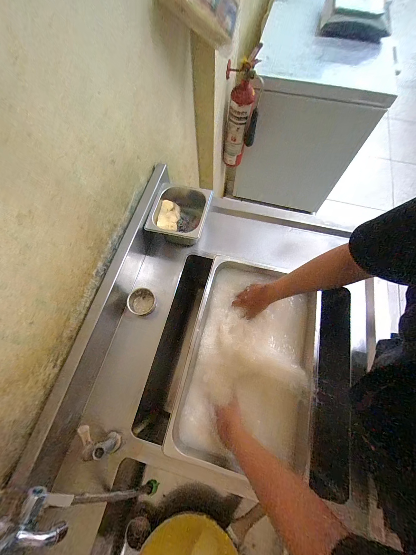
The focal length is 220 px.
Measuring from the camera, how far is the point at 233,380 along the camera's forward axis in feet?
2.010

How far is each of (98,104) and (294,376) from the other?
2.446ft

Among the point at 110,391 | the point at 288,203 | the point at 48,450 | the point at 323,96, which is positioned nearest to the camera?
the point at 48,450

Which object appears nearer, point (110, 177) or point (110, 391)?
point (110, 177)

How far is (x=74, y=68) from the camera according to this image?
0.351 m

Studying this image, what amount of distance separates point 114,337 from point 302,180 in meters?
1.618

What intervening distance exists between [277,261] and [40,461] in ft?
2.389

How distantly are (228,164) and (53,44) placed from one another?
3.983ft

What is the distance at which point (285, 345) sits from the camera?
0.618 meters

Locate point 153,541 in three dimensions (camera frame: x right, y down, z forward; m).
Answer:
(-0.154, 0.750, 0.618)

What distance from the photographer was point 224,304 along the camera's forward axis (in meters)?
0.702

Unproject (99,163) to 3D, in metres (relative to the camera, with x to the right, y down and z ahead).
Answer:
(-0.227, -0.239, 0.455)

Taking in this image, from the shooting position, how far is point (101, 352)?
23.74 inches

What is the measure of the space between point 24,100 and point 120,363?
58.6 centimetres

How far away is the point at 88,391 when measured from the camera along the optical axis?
1.817 feet

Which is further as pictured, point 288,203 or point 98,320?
point 288,203

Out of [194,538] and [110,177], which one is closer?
[110,177]

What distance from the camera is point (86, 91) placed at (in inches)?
14.99

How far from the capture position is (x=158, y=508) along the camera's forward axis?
2.240ft

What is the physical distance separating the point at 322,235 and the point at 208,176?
2.699 ft

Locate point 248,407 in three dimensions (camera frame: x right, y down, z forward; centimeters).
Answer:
(10.6, 34.1, 56.9)

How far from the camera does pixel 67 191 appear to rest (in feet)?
1.290

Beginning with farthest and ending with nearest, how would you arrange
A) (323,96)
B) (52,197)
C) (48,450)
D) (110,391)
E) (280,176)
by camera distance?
(280,176) > (323,96) > (110,391) > (48,450) > (52,197)
